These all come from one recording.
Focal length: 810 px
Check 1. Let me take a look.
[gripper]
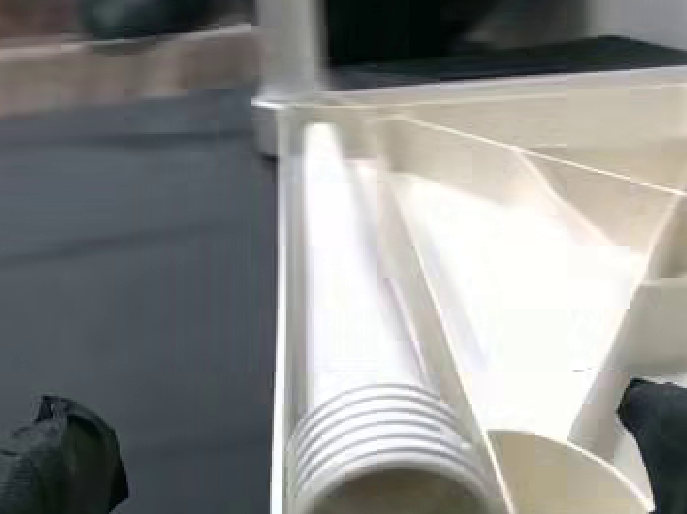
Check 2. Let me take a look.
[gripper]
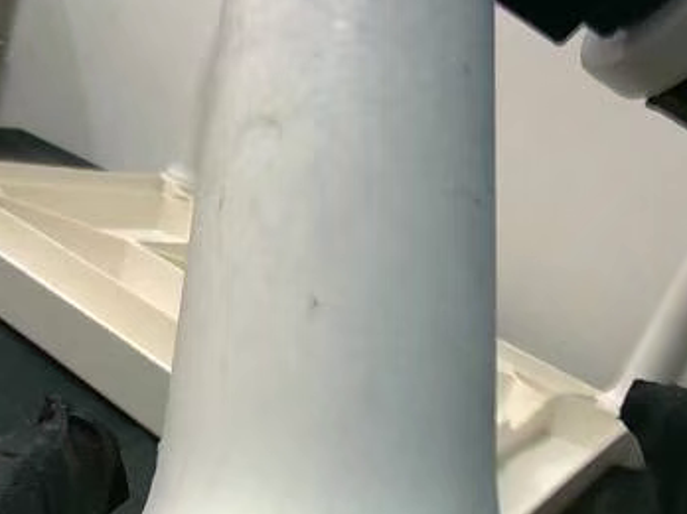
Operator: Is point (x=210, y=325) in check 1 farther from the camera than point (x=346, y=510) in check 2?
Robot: Yes
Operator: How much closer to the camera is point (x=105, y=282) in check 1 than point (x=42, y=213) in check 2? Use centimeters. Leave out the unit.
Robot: 19.7
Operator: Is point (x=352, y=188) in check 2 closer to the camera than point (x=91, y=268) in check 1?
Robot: Yes
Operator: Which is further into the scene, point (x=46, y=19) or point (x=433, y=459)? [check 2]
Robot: point (x=46, y=19)
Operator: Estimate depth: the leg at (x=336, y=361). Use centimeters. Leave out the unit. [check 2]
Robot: 7.6
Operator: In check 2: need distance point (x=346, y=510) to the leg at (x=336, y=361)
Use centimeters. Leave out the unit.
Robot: 1.4
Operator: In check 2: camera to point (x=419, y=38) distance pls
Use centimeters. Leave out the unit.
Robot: 9.4
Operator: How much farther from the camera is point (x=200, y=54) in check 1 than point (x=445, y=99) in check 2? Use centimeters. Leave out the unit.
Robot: 107.6
